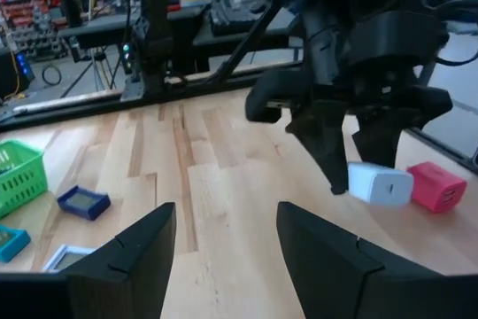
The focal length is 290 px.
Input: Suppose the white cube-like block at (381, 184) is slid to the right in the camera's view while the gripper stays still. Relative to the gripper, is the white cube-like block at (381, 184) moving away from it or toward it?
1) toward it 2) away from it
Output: 2) away from it
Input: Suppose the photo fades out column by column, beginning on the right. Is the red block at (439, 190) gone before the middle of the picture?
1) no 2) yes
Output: 2) yes
